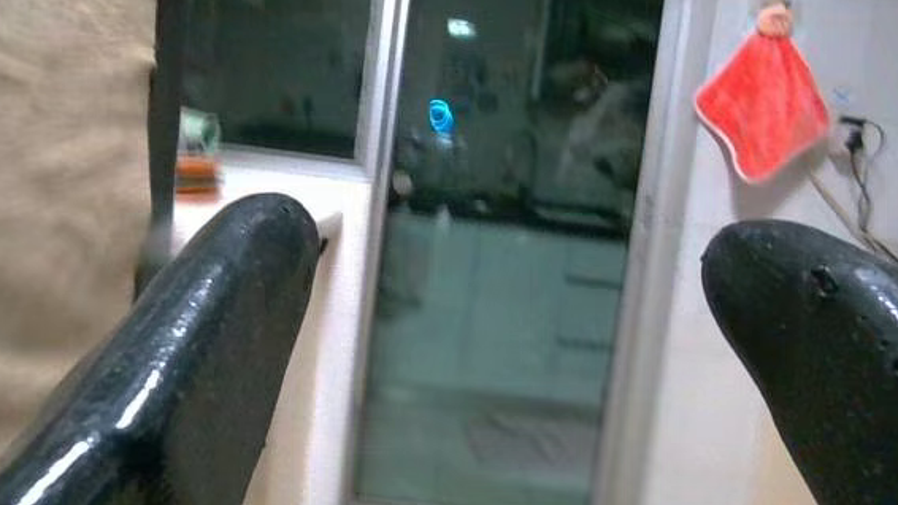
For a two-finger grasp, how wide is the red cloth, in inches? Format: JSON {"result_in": 7.0}
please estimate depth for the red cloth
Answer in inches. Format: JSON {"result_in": 42.7}
